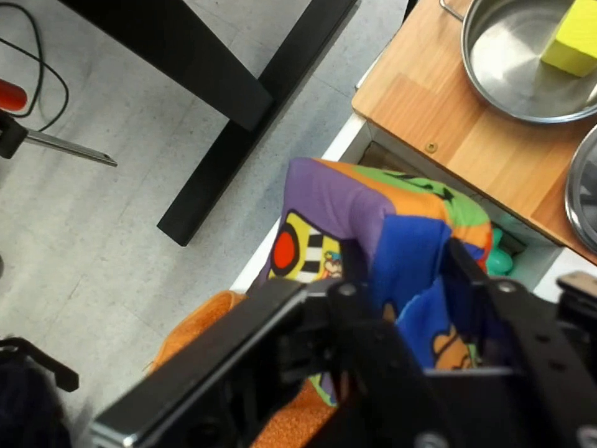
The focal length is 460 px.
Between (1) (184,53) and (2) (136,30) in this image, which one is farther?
(1) (184,53)

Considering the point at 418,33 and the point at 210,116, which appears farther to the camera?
the point at 210,116

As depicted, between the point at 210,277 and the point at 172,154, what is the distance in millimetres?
262

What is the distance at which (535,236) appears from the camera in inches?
11.54

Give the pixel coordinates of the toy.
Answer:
[338,193]

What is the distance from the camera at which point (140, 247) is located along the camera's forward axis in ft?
3.125

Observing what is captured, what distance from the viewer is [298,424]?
268 mm

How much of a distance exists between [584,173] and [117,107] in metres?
0.927

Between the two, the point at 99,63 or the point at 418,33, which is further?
the point at 99,63

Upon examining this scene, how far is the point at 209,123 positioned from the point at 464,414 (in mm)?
900

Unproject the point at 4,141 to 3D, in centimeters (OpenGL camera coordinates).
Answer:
(-18.8, 5.3, -30.8)

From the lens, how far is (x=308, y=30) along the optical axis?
87.0cm

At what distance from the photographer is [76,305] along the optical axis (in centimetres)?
98.1

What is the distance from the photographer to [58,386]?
0.937 metres

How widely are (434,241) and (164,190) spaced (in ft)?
2.816

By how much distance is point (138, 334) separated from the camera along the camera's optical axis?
94.7 cm

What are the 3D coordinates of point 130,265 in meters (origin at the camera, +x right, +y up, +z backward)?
(-0.339, -0.084, -0.956)

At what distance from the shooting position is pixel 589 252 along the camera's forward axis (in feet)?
0.864
